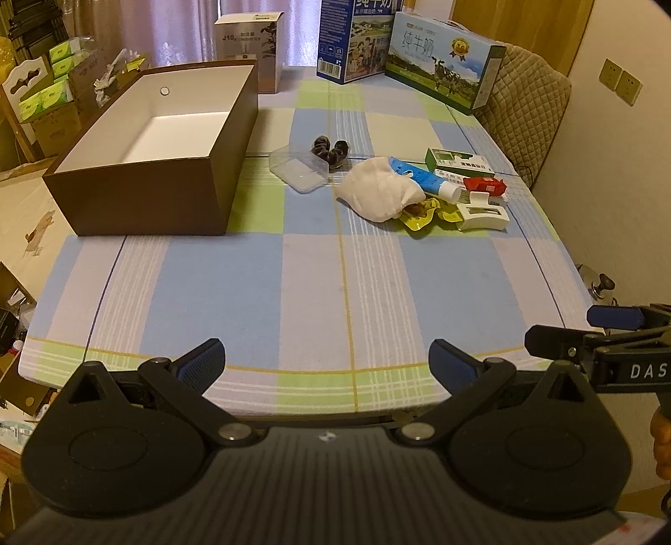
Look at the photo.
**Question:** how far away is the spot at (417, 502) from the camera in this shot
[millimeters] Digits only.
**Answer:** 41

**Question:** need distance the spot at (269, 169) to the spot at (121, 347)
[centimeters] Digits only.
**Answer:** 32.6

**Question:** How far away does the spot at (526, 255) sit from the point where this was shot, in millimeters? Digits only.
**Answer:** 395

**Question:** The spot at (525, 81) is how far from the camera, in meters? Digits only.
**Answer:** 0.701

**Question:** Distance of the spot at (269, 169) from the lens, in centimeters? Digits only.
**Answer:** 45.8

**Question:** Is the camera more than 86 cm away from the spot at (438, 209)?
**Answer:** nope

